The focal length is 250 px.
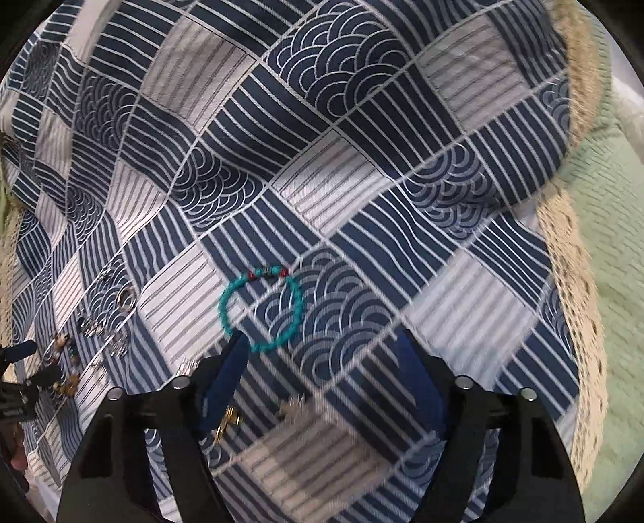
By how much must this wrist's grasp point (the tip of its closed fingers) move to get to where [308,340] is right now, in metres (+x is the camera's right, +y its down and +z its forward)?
(-0.008, 0.010, 0.024)

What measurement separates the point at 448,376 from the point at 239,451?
14.0 centimetres

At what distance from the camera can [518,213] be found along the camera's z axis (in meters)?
0.156

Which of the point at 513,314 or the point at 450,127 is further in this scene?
the point at 450,127

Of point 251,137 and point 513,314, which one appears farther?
point 251,137

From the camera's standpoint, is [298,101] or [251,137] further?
[251,137]

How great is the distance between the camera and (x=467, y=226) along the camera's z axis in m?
0.167

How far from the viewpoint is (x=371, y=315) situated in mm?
148

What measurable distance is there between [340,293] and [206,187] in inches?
5.80

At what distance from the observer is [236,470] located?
0.119 meters

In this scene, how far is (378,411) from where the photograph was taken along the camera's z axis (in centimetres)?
13.2

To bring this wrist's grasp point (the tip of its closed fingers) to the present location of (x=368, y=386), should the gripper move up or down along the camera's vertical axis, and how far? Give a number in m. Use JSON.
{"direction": "down", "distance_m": 0.037}

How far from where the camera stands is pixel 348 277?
0.158m

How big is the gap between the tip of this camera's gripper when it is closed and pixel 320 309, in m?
0.031

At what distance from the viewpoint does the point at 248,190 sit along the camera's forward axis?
0.647 feet

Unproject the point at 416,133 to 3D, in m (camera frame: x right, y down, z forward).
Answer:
(0.071, -0.100, 0.155)

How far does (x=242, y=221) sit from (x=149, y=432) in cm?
19.1

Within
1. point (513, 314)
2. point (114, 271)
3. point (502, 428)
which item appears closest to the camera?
point (502, 428)

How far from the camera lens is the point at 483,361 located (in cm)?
11.9

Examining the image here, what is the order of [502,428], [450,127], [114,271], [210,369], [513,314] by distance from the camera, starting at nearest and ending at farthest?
[502,428] < [210,369] < [513,314] < [450,127] < [114,271]

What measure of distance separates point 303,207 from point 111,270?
0.202 metres

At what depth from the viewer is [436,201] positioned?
17.7cm

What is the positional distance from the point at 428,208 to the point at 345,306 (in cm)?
10.1

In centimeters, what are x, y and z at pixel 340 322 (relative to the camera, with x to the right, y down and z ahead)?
(1.3, 3.4, 15.4)

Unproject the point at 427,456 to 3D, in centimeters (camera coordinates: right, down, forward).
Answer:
(6.9, 12.2, 11.4)

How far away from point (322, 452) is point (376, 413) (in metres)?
0.043

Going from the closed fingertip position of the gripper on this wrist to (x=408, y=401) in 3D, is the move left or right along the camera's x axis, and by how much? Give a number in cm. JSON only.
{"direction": "right", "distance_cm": 5.4}
